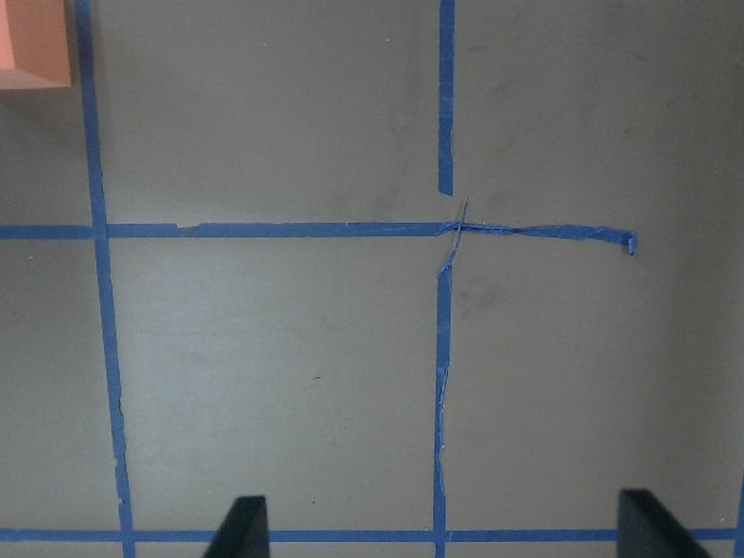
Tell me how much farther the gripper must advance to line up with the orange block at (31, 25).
The remaining forward travel before the fingers are even with the orange block at (31, 25) is 20.2 cm.
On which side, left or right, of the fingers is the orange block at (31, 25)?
Aligning the TCP with the orange block at (31, 25) requires a shift to the left.
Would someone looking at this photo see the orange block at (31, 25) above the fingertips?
Yes.
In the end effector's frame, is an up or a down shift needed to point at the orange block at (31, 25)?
In the gripper frame, the vertical direction toward the orange block at (31, 25) is up.
